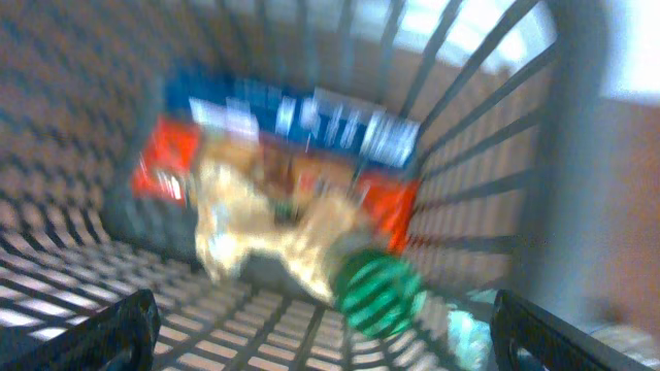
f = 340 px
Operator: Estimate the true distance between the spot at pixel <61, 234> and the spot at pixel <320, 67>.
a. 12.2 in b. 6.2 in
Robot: a.
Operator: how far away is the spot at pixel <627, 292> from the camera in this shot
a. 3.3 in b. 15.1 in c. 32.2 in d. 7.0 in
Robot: b.
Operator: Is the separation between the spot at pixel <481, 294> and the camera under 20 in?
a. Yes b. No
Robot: a.
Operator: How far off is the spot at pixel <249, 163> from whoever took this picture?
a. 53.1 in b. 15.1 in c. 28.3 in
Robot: b.
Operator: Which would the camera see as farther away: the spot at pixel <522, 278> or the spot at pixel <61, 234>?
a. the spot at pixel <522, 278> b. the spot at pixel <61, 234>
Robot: b.
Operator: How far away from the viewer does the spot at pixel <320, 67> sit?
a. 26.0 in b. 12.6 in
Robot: b.
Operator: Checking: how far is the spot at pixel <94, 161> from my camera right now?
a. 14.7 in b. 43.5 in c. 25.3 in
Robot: a.
